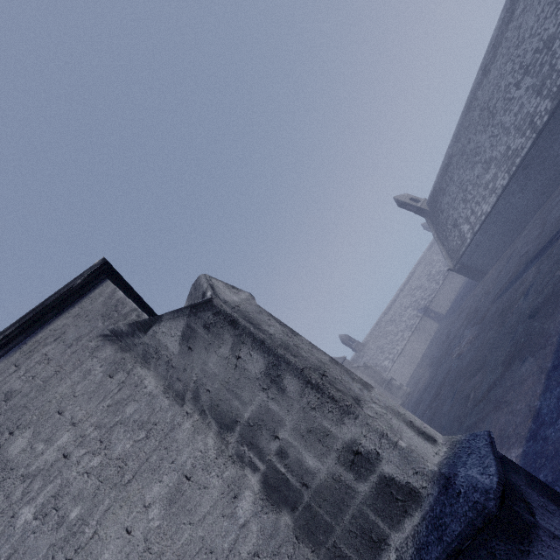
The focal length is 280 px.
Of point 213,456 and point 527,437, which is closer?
point 213,456

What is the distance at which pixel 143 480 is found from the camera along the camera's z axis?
290 cm

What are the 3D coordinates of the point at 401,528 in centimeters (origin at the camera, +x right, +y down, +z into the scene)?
(89, 183, 206)

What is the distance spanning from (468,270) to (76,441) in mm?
34548

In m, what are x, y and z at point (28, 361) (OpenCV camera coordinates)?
(-3.46, 1.13, 3.85)

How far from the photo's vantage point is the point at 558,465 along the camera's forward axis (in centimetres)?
523

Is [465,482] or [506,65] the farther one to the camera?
[506,65]

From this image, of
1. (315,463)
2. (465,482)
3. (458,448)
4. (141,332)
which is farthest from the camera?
(141,332)

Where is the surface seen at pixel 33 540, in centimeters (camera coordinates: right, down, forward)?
(-239, 252, 271)

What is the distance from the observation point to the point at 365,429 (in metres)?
2.18

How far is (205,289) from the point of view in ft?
10.1

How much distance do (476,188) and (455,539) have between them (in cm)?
3071

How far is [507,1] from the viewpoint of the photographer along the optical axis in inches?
787

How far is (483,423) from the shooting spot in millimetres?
9266

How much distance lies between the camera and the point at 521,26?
19.3 m

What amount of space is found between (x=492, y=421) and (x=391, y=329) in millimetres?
43015

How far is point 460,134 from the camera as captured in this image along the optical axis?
2697cm

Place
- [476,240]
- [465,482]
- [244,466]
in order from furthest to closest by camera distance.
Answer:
[476,240], [244,466], [465,482]

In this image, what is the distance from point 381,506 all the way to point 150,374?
9.33ft

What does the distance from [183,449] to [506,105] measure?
29.7 metres

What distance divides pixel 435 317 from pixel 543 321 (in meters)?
41.4

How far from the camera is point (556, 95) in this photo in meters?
17.2

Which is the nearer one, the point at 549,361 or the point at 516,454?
the point at 516,454
